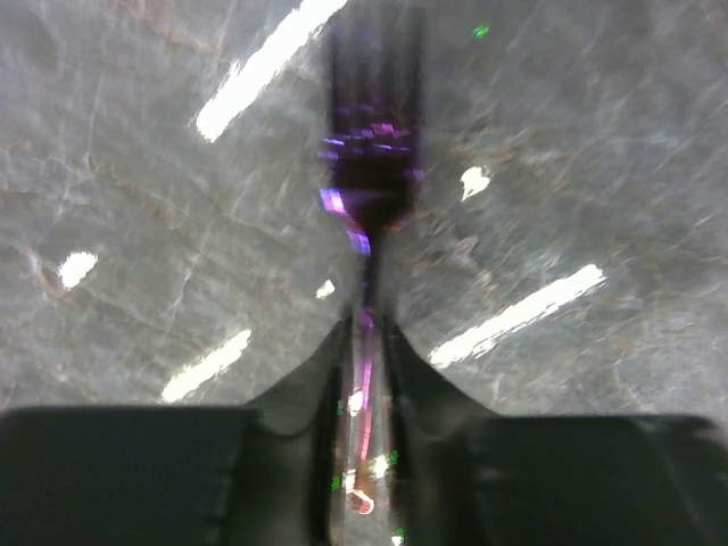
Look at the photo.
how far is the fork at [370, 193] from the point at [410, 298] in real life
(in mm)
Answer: Approx. 41 millimeters
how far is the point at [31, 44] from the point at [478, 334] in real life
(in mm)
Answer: Approx. 148 millimeters
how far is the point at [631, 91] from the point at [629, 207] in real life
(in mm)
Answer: Approx. 32 millimeters
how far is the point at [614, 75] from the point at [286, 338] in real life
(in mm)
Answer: Approx. 124 millimeters
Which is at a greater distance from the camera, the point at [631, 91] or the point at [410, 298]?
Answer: The point at [410, 298]
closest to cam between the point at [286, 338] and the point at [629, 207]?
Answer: The point at [629, 207]
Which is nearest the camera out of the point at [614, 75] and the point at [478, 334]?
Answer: The point at [614, 75]
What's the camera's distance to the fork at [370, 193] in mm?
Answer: Approx. 118 millimeters
